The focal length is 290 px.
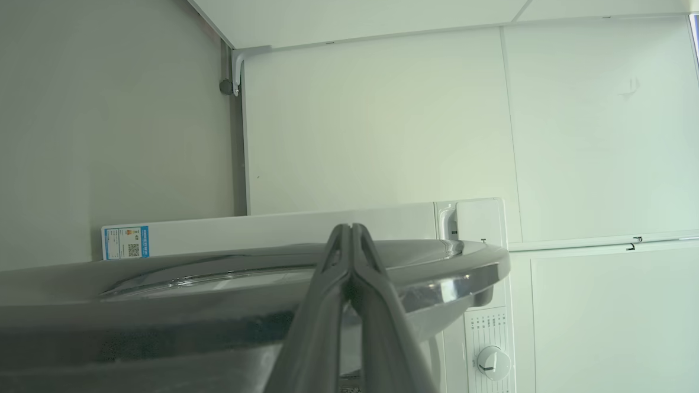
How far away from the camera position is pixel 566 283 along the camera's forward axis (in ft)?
2.940

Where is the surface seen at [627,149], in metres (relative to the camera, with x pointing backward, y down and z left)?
(-0.869, -0.146, -0.861)

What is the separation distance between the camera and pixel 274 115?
0.965 meters

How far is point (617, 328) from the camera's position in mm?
886

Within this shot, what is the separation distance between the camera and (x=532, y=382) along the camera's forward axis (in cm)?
90.9

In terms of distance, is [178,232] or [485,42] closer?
[178,232]

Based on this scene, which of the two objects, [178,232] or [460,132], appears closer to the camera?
[178,232]

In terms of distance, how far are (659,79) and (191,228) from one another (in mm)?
1353

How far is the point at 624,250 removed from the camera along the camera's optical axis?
0.878 meters

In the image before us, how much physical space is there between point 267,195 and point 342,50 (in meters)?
0.545

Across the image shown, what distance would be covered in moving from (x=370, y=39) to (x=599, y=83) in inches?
28.76

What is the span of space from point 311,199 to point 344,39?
21.21 inches

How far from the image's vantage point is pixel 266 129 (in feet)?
3.178

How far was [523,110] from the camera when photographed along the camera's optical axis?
0.894 meters

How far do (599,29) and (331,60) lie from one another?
0.856m

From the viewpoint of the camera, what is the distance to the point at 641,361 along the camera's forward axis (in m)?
0.881

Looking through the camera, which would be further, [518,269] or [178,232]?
[518,269]

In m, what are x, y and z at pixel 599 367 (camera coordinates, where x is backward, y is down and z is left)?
(-0.894, 0.540, -0.788)

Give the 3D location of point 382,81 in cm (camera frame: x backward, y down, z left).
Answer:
(-93.1, -37.5, -10.8)

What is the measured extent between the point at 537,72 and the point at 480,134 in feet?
0.866

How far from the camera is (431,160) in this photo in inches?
36.30
